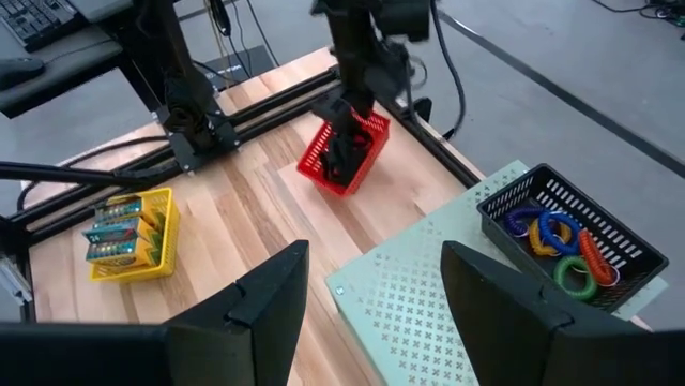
1. Where's the black basket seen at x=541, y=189 relative to the claw, left or right?
right
2. Estimate the camera's range to the black basket. Round it.
~43 cm
